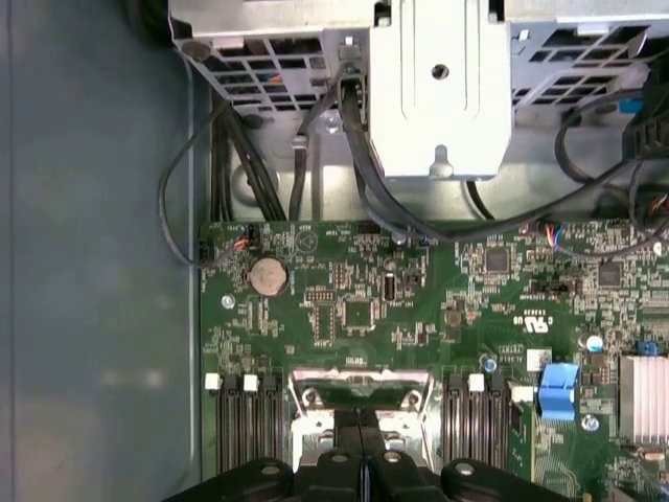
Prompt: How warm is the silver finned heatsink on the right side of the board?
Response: I can't tell its temperature from a photo.

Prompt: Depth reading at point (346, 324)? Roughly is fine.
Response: 23 centimeters.

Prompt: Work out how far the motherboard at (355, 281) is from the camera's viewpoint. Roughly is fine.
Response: Its depth is about 23 centimeters.

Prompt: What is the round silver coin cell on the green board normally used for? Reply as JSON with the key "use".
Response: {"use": "supplying backup power to keep the clock and settings when the main power is off"}

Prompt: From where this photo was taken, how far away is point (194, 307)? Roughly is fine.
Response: Depth: 23 centimeters.

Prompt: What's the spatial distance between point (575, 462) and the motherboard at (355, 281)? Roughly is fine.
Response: Estimated: 15 centimeters.

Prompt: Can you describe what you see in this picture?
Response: A black gripper is positioned over a green circuit board inside an open metal computer chassis, with dark cables and perforated metal housings at the top.

